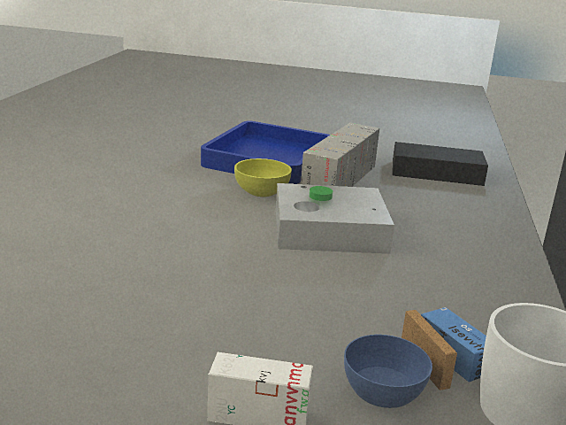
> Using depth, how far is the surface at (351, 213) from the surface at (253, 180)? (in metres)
Approx. 0.17 metres.
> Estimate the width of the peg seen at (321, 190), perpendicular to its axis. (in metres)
Approx. 0.03 metres.
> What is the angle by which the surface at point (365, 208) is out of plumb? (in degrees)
Approx. 90°.
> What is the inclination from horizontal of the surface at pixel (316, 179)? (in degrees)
Approx. 90°.
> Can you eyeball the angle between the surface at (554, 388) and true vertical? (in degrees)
Approx. 1°.
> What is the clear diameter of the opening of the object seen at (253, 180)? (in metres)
Approx. 0.08 metres.
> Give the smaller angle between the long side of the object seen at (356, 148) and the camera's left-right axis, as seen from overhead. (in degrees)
Approx. 65°.
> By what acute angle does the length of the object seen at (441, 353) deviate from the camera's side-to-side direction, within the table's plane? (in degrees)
Approx. 71°.
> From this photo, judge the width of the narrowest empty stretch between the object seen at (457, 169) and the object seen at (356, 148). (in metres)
Approx. 0.03 metres.
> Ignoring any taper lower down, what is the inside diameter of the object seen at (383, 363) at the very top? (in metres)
Approx. 0.07 metres.
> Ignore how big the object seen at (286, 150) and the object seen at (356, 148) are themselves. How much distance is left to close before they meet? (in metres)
Approx. 0.02 metres.
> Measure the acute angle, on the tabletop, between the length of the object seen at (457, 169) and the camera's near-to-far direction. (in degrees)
Approx. 83°.
